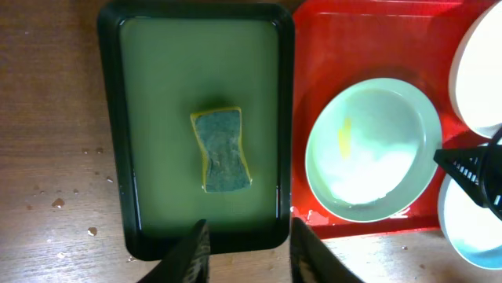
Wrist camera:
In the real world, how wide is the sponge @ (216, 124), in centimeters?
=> 4.5 cm or so.
